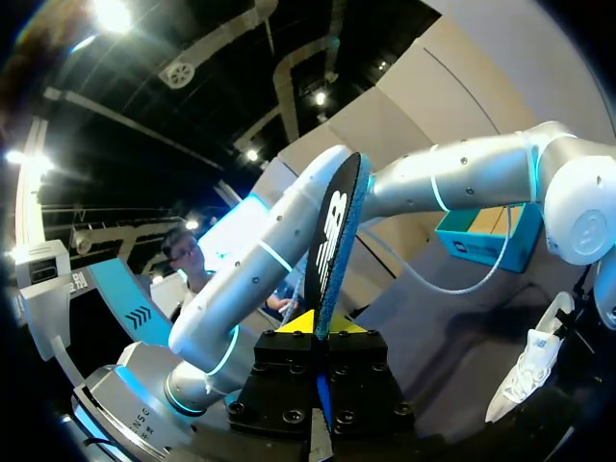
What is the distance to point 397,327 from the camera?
0.664m

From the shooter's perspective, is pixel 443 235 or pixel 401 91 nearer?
pixel 443 235

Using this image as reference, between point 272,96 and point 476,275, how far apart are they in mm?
4901

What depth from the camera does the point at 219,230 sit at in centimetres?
166.0

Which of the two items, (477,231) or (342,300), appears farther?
(342,300)

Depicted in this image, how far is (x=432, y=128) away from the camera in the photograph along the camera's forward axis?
71.54 inches

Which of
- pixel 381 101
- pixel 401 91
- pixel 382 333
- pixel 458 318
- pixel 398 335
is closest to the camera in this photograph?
pixel 458 318

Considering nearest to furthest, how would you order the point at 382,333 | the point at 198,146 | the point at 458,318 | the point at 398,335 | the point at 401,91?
the point at 458,318
the point at 398,335
the point at 382,333
the point at 401,91
the point at 198,146

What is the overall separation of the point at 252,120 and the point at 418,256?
473.3 cm

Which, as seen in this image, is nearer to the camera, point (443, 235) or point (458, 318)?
point (458, 318)

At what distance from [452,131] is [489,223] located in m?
1.723

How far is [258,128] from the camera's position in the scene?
4.314m

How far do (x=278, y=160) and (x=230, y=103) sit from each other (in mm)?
2914

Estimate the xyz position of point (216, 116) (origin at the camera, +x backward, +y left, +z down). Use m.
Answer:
(-3.266, 2.206, -2.497)

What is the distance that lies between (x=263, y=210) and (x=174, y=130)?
308.8 cm

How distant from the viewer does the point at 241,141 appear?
4418 mm

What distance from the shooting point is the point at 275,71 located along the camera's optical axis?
10.251ft

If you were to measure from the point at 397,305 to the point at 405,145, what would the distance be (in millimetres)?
1841

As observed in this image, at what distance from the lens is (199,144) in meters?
3.570

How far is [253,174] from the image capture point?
5.201 metres

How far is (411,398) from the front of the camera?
1.210 ft

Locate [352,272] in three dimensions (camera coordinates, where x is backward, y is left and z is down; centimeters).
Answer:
(-194.2, -30.0, 35.3)

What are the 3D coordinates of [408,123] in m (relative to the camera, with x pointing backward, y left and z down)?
(-1.910, -0.992, -1.295)
